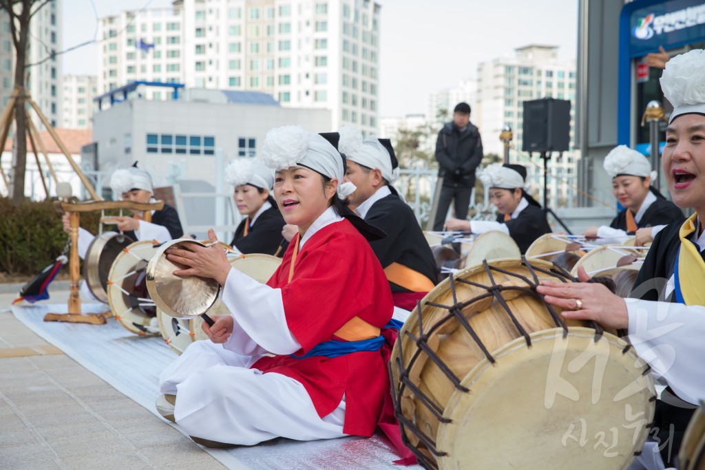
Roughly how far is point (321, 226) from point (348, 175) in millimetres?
1330

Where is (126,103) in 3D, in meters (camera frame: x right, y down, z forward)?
(-20.25, -11.77, 70.62)

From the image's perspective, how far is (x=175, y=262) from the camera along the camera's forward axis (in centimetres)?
272

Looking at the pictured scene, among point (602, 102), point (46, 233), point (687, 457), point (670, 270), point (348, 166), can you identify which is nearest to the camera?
point (687, 457)

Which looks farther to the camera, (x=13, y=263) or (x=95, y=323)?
(x=13, y=263)

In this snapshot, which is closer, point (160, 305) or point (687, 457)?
point (687, 457)

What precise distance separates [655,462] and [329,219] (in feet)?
5.11

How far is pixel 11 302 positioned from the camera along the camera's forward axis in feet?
27.0

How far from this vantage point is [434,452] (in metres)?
2.00

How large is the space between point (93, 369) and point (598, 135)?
10387 millimetres

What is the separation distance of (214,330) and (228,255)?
139 centimetres

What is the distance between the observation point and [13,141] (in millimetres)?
10688

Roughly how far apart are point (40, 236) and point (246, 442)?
24.5 ft

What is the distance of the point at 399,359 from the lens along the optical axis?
2.23 m

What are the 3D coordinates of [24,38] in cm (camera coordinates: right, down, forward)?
(-421, -252, 1012)

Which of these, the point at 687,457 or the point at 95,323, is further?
the point at 95,323

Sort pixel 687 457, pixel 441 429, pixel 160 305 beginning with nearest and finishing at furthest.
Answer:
pixel 687 457 < pixel 441 429 < pixel 160 305

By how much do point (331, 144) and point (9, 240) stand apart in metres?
7.51

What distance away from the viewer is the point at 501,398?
1902mm

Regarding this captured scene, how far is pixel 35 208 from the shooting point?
980 centimetres

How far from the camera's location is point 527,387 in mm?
1907

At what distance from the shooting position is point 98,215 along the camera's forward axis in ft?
32.3

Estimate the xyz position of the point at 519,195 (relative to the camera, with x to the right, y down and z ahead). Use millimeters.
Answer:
(1498, -352, 7078)
